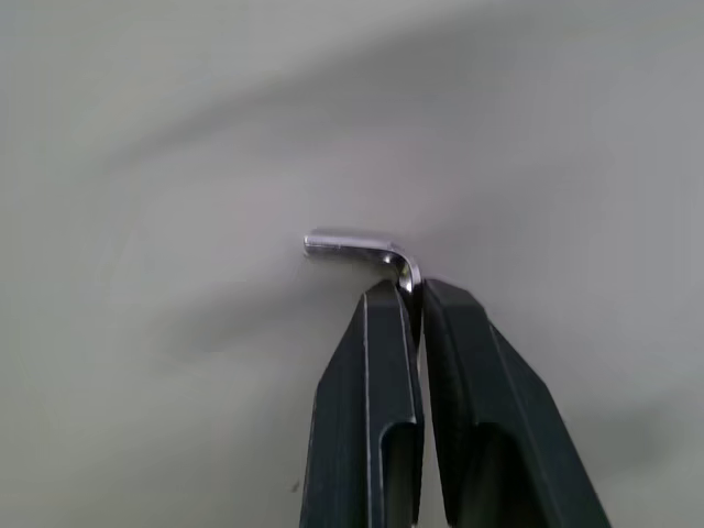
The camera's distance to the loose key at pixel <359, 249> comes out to 10.3cm.
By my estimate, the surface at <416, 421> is 6.1cm from the camera.
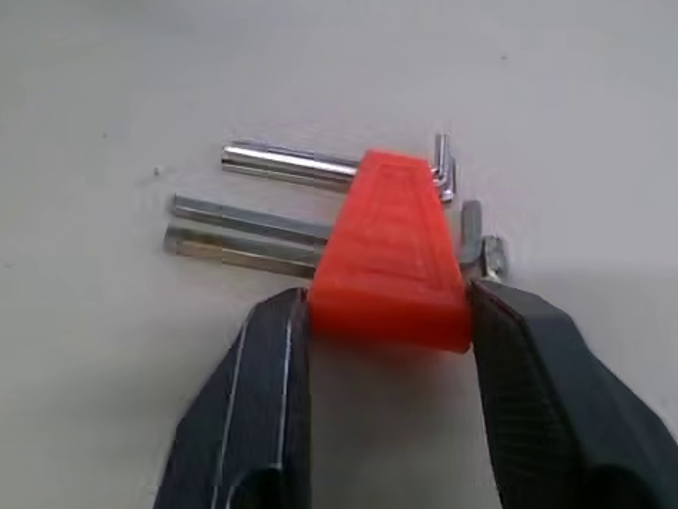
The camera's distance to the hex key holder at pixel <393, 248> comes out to 10.6cm.
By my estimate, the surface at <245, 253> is 11.4cm from the camera.
